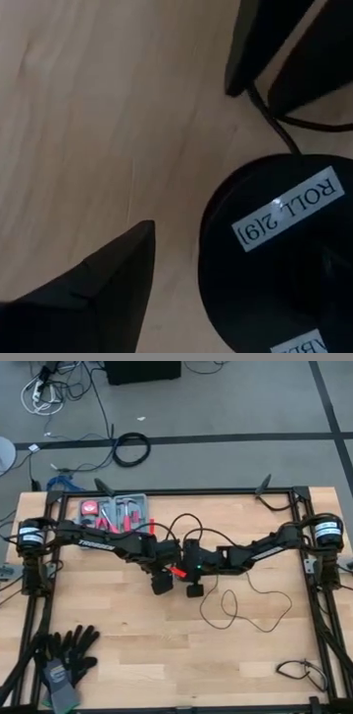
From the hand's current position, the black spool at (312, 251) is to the right.
